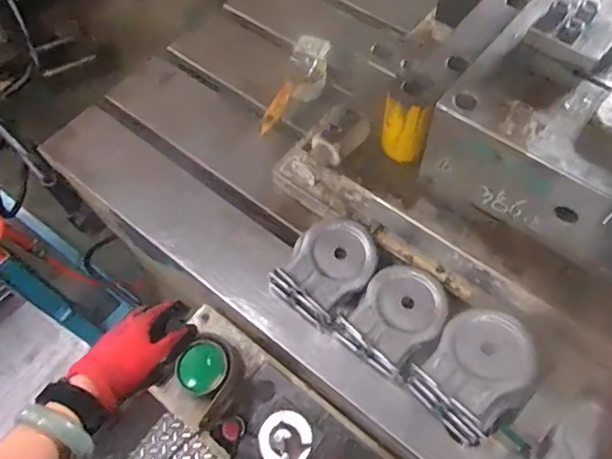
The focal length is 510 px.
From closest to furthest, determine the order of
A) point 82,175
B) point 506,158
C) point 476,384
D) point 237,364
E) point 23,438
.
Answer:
point 23,438 < point 506,158 < point 476,384 < point 237,364 < point 82,175

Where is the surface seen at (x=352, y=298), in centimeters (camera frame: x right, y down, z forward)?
(5.8, 8.6, 63.9)

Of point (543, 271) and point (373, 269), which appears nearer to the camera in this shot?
point (543, 271)

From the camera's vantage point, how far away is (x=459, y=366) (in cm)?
54.9

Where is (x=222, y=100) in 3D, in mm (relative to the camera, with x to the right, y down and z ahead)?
(-136, -209, 842)

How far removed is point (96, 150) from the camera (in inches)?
32.33

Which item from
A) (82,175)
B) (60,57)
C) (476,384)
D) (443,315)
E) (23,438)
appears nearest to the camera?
(23,438)

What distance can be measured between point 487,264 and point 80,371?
43.4 centimetres

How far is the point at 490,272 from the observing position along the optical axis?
22.03 inches

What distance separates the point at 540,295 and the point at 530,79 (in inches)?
8.63

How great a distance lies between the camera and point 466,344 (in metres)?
0.561

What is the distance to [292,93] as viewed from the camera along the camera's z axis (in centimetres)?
79.3

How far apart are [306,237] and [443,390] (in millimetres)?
247

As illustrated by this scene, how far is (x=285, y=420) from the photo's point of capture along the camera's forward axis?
669 millimetres

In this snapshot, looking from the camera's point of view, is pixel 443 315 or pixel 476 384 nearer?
pixel 476 384

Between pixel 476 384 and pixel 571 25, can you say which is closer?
pixel 571 25

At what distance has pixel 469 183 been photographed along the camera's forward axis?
538mm

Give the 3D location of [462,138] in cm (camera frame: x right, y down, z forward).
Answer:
(15.4, -8.9, 50.5)

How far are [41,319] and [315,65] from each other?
799 mm

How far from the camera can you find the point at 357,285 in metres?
0.639

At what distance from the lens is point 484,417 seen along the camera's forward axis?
20.74 inches

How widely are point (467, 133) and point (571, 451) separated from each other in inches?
13.21

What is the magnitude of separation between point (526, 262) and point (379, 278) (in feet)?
0.553
